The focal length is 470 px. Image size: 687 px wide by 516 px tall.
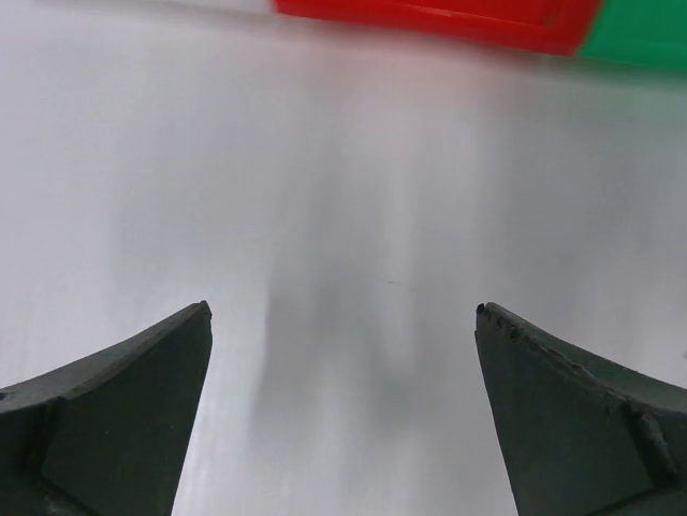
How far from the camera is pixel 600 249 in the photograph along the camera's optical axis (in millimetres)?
195

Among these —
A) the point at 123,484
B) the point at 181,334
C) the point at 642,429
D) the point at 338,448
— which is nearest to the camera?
the point at 642,429

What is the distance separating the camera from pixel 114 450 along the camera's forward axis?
3.45 inches

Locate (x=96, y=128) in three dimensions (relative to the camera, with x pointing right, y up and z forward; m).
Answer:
(-0.107, 0.056, 0.200)

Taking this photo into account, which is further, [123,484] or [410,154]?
[410,154]

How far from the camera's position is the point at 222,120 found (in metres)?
0.20

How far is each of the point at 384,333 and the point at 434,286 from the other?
29mm

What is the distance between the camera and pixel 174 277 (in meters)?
0.19

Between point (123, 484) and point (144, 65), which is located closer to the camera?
point (123, 484)

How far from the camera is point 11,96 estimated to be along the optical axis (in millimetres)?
202

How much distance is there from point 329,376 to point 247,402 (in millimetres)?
35

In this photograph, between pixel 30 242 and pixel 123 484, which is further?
pixel 30 242

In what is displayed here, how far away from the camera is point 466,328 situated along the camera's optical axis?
192 millimetres

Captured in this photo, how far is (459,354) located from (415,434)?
0.04 m

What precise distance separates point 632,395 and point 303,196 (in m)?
0.15

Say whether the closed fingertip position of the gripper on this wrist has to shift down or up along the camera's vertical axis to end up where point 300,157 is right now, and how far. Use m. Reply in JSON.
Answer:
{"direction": "up", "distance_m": 0.060}

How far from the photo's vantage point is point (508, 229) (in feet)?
0.64

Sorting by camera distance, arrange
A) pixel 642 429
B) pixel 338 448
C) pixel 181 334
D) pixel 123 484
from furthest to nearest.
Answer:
pixel 338 448 → pixel 181 334 → pixel 123 484 → pixel 642 429

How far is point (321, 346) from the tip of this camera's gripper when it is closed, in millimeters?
47

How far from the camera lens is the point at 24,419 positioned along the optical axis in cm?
6.4

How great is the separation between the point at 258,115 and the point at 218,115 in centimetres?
1.7

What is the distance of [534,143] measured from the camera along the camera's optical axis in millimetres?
200

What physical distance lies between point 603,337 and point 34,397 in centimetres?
19.8

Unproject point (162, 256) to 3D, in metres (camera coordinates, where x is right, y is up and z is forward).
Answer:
(-0.076, 0.001, 0.195)

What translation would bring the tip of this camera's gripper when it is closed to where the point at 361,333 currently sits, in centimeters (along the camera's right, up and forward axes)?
(0.8, -1.4, 4.2)

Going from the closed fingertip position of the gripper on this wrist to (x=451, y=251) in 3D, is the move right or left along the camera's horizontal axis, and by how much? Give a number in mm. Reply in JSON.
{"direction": "right", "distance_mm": 46}

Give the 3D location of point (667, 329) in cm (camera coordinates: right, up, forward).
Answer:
(13.6, -3.0, 19.2)
